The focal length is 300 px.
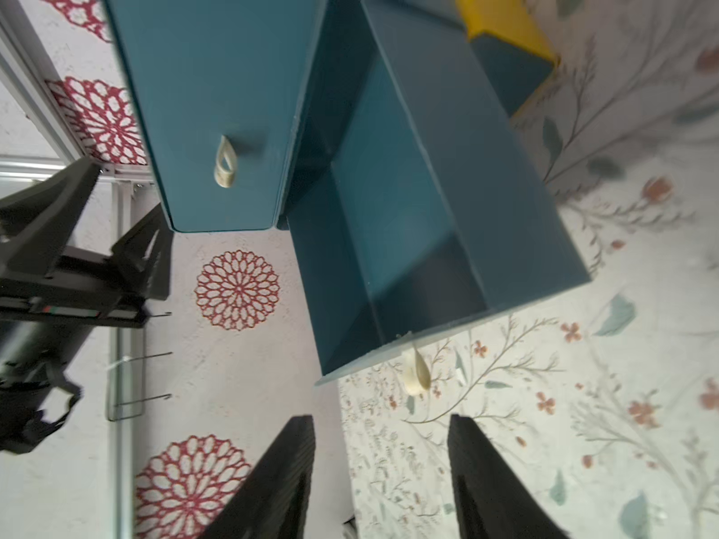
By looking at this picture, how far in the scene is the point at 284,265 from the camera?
29.71 inches

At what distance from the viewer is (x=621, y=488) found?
16.7cm

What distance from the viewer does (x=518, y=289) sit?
0.089m

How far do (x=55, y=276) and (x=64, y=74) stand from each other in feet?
1.349

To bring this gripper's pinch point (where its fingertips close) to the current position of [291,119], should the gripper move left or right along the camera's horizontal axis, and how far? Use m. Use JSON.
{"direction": "left", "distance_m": 0.045}

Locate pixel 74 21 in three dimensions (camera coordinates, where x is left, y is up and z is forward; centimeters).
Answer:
(35.2, 28.7, 39.4)

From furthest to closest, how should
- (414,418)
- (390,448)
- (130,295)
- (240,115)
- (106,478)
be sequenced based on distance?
1. (106,478)
2. (390,448)
3. (414,418)
4. (130,295)
5. (240,115)

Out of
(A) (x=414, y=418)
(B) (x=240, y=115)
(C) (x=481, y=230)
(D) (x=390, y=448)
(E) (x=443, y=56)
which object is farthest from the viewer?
(D) (x=390, y=448)

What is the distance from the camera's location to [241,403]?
2.122ft

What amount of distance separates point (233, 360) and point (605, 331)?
0.656 meters

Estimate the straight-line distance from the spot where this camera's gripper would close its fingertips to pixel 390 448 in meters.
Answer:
0.385

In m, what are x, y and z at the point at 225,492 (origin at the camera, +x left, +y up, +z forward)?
(0.252, -0.395, 0.599)

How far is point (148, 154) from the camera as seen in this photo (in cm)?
17.1

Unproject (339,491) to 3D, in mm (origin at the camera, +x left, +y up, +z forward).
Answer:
(42, -454, 672)

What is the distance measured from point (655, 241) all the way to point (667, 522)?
0.137 meters

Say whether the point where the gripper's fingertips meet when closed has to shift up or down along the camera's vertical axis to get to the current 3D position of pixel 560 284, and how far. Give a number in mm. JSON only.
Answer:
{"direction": "up", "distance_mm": 44}

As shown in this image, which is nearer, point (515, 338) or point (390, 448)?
point (515, 338)

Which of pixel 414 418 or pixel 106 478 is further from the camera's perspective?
pixel 106 478

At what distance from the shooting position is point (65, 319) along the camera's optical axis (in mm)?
225

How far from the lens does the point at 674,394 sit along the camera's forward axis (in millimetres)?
142

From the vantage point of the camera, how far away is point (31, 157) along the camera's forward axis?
0.580 meters

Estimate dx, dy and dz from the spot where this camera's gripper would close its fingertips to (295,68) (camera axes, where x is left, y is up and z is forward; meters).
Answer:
(0.037, 0.138, 0.048)

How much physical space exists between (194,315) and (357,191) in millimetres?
537

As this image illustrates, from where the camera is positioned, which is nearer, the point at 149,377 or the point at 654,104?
the point at 654,104

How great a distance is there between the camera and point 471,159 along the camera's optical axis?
0.105m

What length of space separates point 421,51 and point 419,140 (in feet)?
0.155

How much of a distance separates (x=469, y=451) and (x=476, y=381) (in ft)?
0.693
